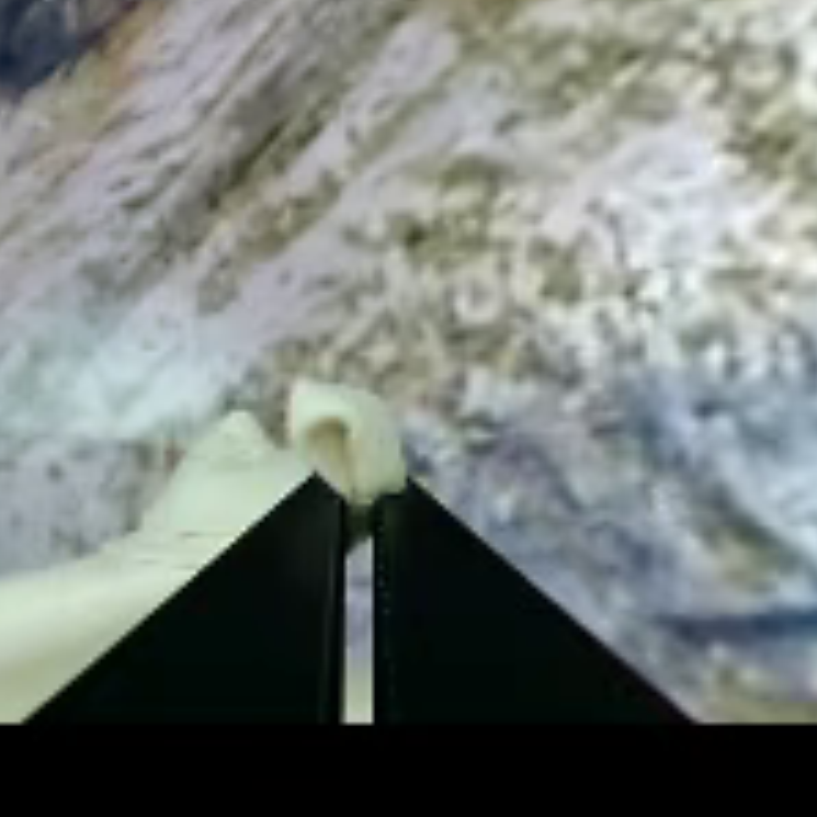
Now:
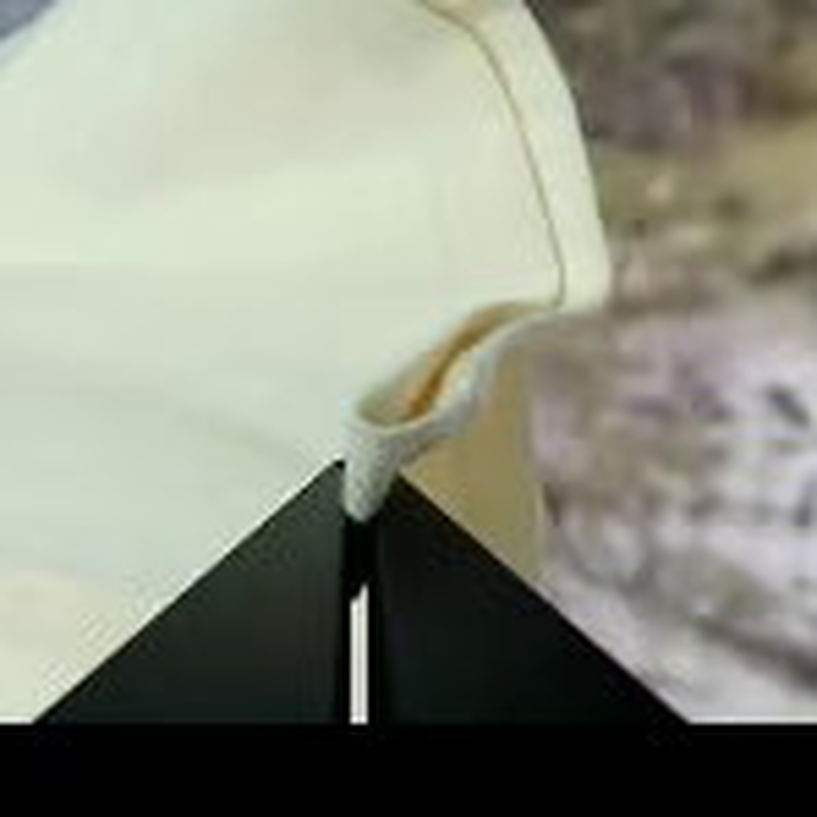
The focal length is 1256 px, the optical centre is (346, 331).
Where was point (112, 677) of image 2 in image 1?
on the gripper
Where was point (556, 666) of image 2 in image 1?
on the gripper
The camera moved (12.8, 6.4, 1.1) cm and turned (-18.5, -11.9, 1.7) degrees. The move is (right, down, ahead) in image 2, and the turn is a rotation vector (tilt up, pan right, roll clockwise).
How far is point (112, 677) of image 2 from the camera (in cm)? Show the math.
In image 1: it moves with the camera, so can't triangulate
Estimated depth ≈ 12.8 cm
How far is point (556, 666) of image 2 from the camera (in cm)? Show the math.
In image 1: it moves with the camera, so can't triangulate
Estimated depth ≈ 13.2 cm
